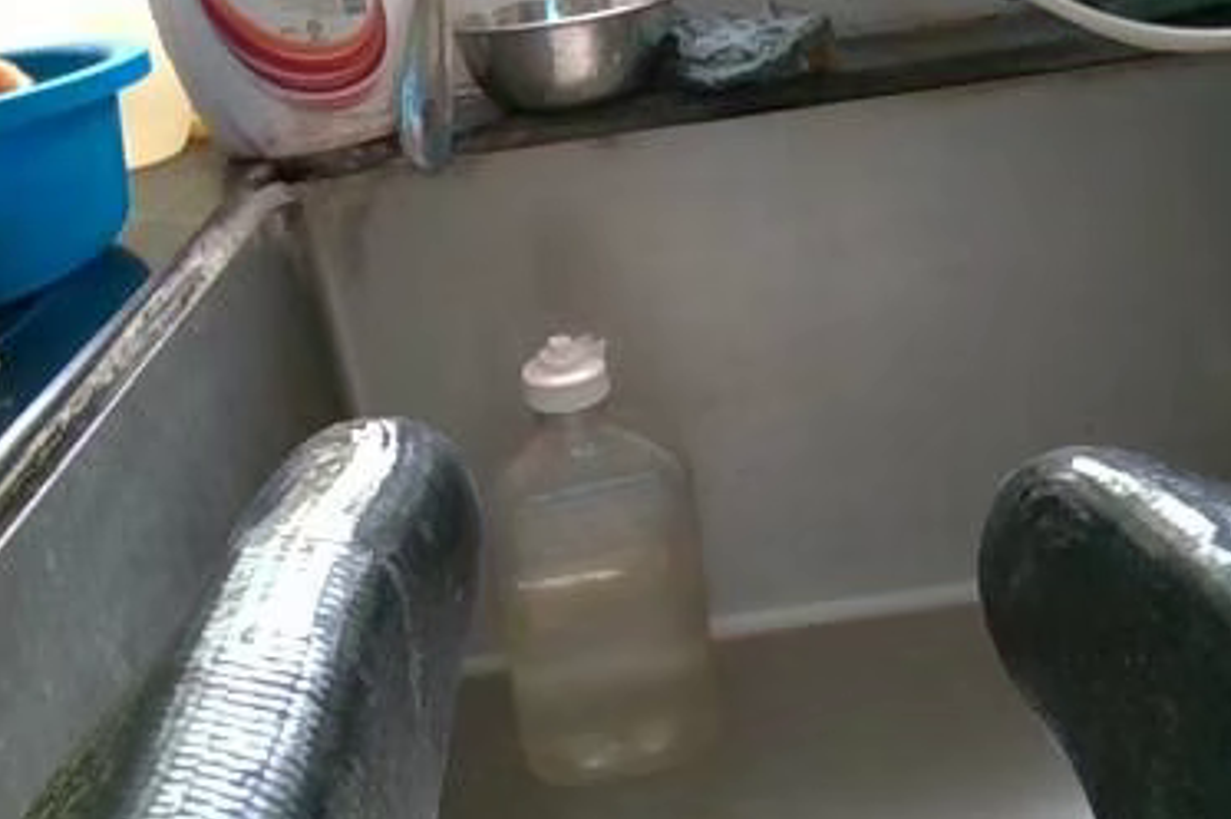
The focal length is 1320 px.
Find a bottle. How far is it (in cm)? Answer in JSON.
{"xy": [595, 506], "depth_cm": 47.9}
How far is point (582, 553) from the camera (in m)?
0.484
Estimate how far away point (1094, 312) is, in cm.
53.6
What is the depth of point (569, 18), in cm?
47.8
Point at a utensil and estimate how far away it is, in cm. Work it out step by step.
Pixel: (572, 51)
Endpoints: (470, 65), (669, 36)
Size in the image = sqrt((669 - 470)^2 + (65 - 36)^2) = 201 px
Real size ≈ 7.5 cm
Depth = focal length * real size / size in the image = 1320 * 7.5 / 201 = 49.3 cm
